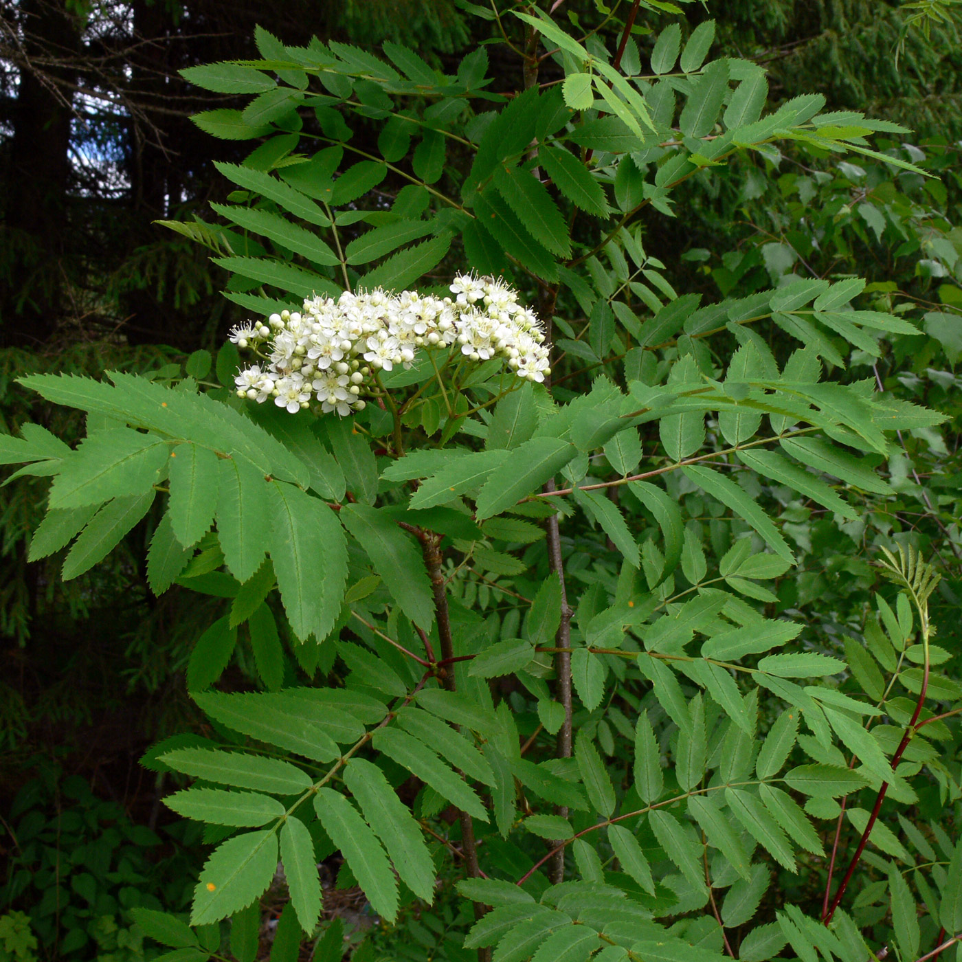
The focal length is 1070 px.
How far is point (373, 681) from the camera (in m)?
0.397
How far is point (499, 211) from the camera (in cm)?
44.7
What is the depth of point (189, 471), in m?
0.304
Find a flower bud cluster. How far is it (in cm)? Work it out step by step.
Location: (383, 341)
Edges: (236, 378), (536, 317)
Size in pixels = √((536 - 236)² + (378 - 317)²) = 306 px
Real size ≈ 11.0 cm
Depth = focal length × real size / size in pixels = 1070 × 11.0 / 306 = 38.5 cm
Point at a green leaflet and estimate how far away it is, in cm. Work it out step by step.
Location: (306, 558)
Edges: (291, 485), (321, 637)
Size in pixels = √((321 - 291)² + (637 - 485)²) = 155 px
Real size ≈ 4.5 cm
Depth = focal length × real size / size in pixels = 1070 × 4.5 / 155 = 31.1 cm
